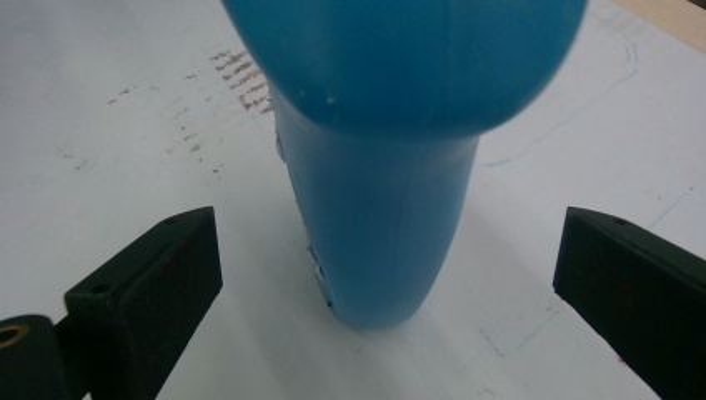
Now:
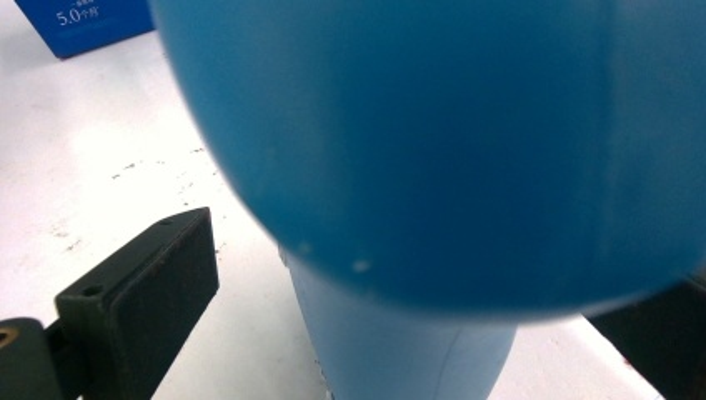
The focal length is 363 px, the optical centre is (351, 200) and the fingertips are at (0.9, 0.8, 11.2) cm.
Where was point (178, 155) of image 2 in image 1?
[172, 82]
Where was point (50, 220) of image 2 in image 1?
[55, 143]
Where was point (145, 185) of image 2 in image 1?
[142, 111]
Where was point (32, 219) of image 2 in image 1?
[36, 141]
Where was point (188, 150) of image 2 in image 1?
[181, 77]
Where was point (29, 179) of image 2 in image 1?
[25, 103]
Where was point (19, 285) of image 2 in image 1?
[34, 199]
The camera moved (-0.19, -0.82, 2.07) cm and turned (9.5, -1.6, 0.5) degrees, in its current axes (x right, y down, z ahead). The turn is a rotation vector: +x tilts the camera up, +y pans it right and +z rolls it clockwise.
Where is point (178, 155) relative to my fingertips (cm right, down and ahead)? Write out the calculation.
Same point in image 1: (172, 82)
Lens distortion: small, but there's too little parallax to triangulate reliably
Depth by eye ≈ 24.2 cm
Right of the camera = (x − centre x) × depth ÷ focal length = (178 − 351) × 24.2 ÷ 363 = -11.5 cm
Down from the camera = (y − centre y) × depth ÷ focal length = (155 − 200) × 24.2 ÷ 363 = -3.0 cm
Offset = (right, down, depth) − fingertips = (-11.5, -3.0, 24.2) − (0.9, 0.8, 11.2) = (-12.4, -3.8, 13.0) cm
Is that point where the fingertips would close? no
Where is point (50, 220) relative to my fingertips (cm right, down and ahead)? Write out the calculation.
Same point in image 1: (55, 143)
Lens distortion: small
With the camera's turn undone = (55, 143) rotated by (-9.5, 1.6, -0.5) degrees = (74, 207)
Parallax in x = 74 − 50 = 24 px
Pixels from centre = 74 − 351 = -277 px
Depth = (focal length × move right − pixels from centre × move ahead) ÷ parallax = (363 × (-0.19) − (-277) × 2.07) ÷ 24 = (-68.97 − (-573.39)) ÷ 24 = 504.42 ÷ 24 = 21.0 cm
Right of the camera ≈ -17.6 cm
Down from the camera ≈ 1.2 cm
Offset = (right, down, depth) − fingertips = (-17.6, 1.2, 21.0) − (0.9, 0.8, 11.2) = (-18.5, 0.4, 9.8) cm
Is that point where the fingertips would close? no
